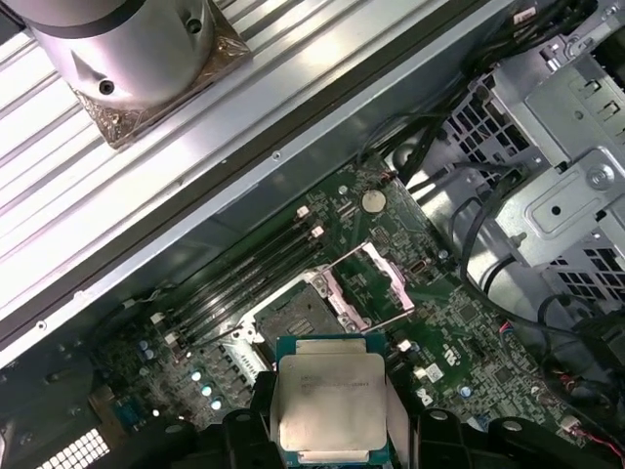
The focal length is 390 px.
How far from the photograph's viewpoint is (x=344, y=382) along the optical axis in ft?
0.51

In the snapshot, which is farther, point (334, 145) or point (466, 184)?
point (466, 184)

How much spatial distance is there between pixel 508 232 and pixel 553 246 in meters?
0.03

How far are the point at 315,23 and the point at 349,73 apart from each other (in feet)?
0.72

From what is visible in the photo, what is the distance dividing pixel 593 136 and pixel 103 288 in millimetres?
306

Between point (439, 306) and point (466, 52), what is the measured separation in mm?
195

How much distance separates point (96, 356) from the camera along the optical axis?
32.8cm

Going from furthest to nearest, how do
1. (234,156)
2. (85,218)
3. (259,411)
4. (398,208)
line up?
(85,218), (398,208), (234,156), (259,411)

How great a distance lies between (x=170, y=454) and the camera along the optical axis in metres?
0.10

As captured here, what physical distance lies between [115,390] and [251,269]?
0.14 metres

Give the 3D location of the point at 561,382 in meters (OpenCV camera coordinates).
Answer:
(0.206, 0.118, 0.315)

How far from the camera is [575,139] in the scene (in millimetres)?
251

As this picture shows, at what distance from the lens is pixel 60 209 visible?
363 mm

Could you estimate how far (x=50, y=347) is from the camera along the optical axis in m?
0.25

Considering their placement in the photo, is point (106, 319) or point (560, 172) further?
point (106, 319)

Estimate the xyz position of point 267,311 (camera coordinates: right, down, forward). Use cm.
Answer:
(-3.6, 6.1, 32.5)

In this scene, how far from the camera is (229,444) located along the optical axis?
0.10m

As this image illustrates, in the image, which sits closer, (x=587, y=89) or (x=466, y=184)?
(x=587, y=89)

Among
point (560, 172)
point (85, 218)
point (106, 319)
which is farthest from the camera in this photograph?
point (85, 218)

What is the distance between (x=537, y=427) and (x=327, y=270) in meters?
0.22

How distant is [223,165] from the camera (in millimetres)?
185

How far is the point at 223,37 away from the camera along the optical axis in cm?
35.7

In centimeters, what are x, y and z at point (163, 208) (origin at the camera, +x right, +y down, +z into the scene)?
(-7.0, -1.4, 18.4)
